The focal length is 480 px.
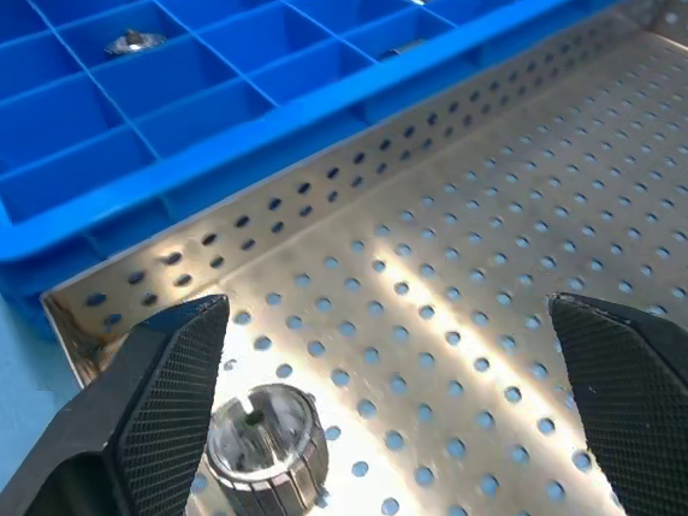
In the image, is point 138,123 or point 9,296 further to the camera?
point 138,123

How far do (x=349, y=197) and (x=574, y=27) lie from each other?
6.70 inches

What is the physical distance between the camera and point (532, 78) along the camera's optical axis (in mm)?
281

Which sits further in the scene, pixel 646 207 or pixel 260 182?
pixel 646 207

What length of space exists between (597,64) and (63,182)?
33.8cm

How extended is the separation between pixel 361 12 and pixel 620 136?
181 millimetres

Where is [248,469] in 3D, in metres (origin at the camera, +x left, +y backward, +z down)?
(0.028, -0.138, 0.062)

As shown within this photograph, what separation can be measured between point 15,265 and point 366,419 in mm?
135

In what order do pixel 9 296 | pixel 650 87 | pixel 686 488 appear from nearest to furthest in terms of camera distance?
pixel 686 488
pixel 9 296
pixel 650 87

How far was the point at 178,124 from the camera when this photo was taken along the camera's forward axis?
229 mm

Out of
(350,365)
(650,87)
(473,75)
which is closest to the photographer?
(350,365)

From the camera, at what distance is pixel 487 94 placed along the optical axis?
259mm

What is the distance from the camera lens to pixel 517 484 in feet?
0.557

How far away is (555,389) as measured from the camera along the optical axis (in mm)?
190

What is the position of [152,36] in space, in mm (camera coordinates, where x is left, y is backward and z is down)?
(117, -284, -135)

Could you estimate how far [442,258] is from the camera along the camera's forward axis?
0.229 m

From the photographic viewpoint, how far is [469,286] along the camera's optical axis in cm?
21.9

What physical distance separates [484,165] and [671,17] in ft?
0.618

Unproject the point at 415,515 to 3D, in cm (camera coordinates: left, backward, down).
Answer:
(-2.5, -16.3, 8.9)

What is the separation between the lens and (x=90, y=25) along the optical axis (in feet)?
0.883

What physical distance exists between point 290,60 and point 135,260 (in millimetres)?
143

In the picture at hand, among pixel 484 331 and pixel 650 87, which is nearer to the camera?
pixel 484 331

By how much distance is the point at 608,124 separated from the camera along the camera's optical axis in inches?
11.38
